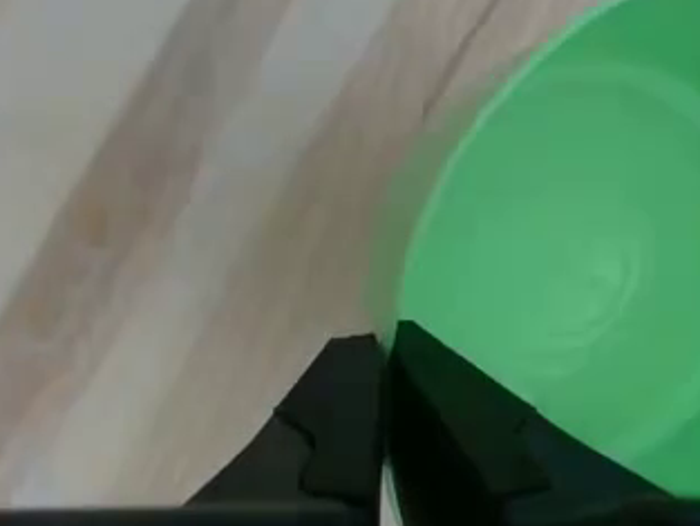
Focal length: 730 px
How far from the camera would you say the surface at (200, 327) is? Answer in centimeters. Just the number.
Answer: 18.9
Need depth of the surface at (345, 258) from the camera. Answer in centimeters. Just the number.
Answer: 20.2
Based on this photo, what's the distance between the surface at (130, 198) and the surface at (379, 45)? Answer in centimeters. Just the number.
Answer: 7.9
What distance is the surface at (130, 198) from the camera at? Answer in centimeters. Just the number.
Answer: 17.7
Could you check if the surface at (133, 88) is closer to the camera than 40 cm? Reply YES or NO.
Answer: YES.
